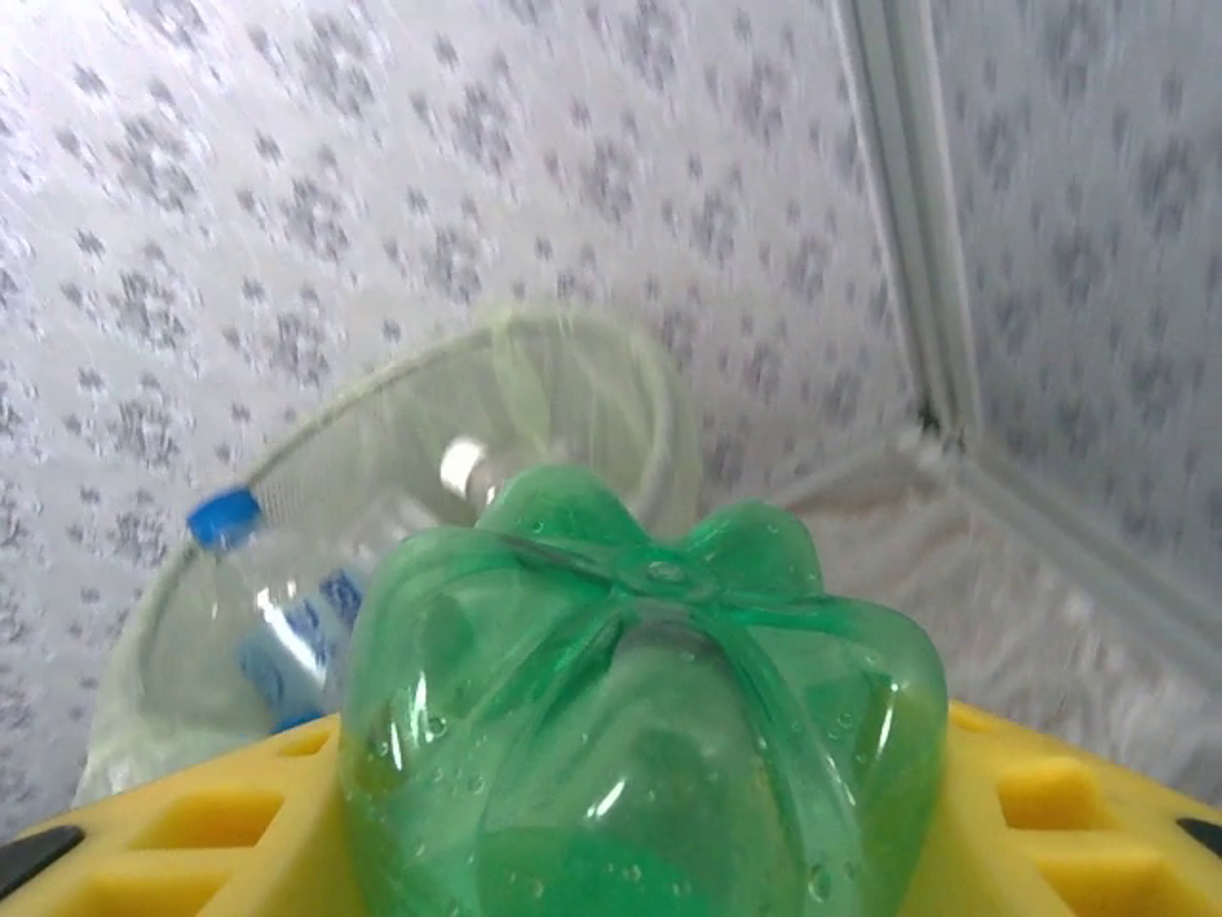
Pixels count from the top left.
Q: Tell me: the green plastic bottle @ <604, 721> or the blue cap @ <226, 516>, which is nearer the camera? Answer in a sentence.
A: Out of the green plastic bottle @ <604, 721> and the blue cap @ <226, 516>, closest to the camera is the green plastic bottle.
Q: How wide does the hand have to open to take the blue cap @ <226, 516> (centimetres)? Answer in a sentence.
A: The real width of the blue cap @ <226, 516> is roughly 3.2 centimetres.
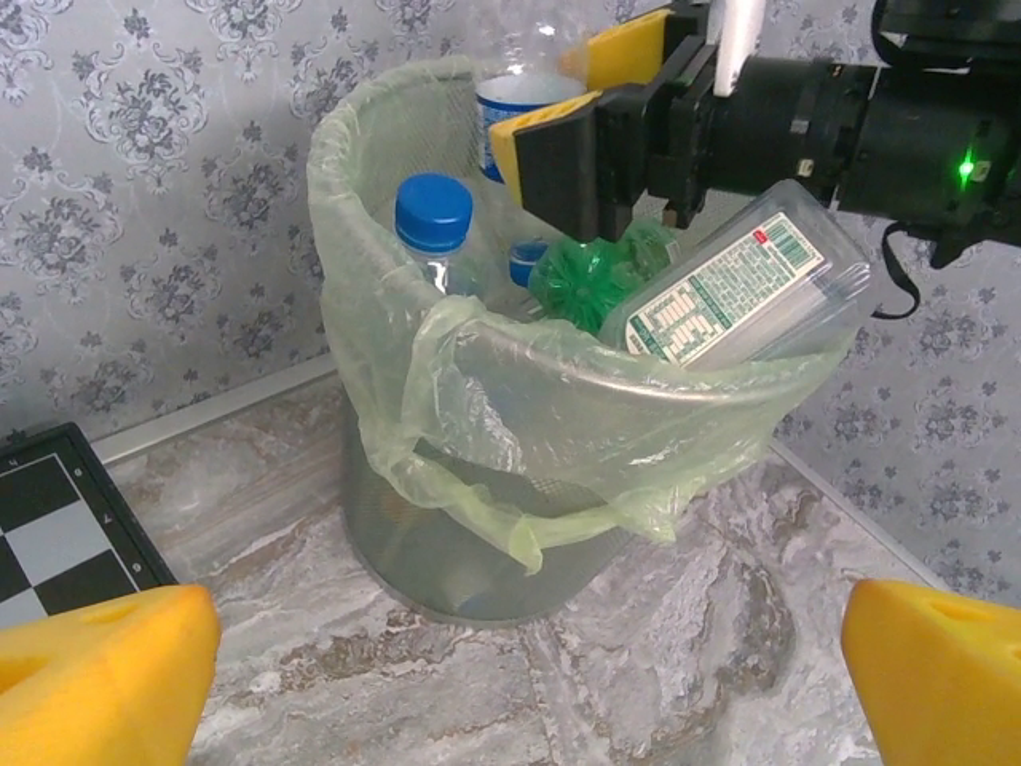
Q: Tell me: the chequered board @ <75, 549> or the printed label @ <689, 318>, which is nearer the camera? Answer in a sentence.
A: Out of the chequered board @ <75, 549> and the printed label @ <689, 318>, closest to the camera is the printed label.
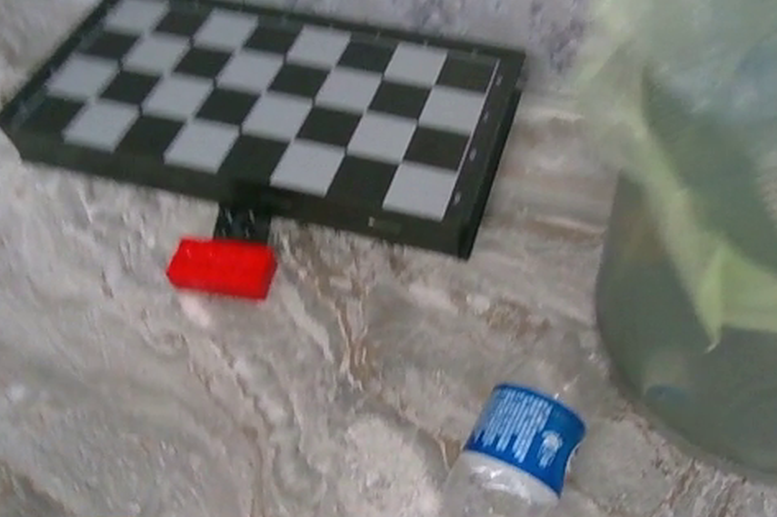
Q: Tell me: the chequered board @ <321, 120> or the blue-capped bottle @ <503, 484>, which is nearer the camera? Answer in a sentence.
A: Out of the chequered board @ <321, 120> and the blue-capped bottle @ <503, 484>, closest to the camera is the blue-capped bottle.
